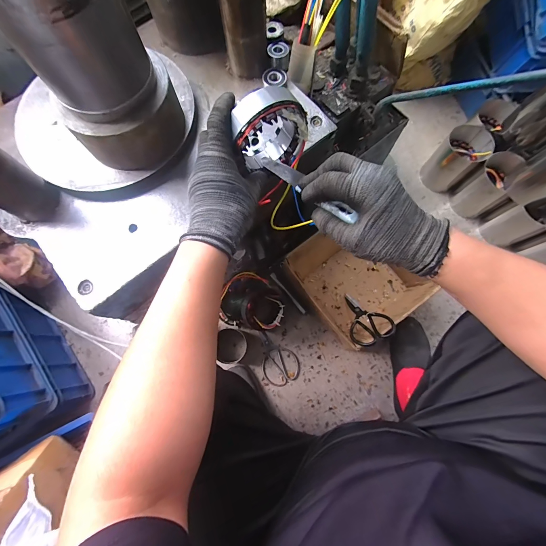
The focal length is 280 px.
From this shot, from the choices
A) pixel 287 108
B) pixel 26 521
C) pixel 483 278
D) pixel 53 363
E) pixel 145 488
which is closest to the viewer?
pixel 145 488

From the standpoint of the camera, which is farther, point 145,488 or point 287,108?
point 287,108

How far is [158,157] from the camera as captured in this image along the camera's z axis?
39.3 centimetres

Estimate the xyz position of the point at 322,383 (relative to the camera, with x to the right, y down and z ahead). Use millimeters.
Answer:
(136, 307, 775)

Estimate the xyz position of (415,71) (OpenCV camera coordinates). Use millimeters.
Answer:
(480, -679, 945)

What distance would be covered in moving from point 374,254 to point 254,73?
380mm

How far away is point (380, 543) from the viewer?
234mm

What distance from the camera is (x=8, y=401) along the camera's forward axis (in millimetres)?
534

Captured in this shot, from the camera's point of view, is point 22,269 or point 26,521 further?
point 22,269

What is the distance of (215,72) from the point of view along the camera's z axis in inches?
18.50

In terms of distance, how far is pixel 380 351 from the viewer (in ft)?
2.60

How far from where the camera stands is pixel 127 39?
0.31 meters

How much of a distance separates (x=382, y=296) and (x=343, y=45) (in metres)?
0.61

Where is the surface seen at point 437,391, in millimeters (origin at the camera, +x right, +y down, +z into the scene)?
(245, 177, 418)

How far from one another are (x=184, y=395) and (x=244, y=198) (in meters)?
0.22

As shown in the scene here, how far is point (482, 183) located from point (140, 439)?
0.98 m

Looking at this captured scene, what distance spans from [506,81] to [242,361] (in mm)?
746

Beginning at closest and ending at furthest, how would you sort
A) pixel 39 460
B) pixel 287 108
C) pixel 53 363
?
pixel 287 108
pixel 39 460
pixel 53 363

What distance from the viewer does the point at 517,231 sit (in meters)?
0.79

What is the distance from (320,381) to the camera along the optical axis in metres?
0.78

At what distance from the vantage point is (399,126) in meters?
0.68

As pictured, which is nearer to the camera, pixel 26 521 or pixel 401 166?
pixel 26 521

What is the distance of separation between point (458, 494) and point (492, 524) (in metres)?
0.03
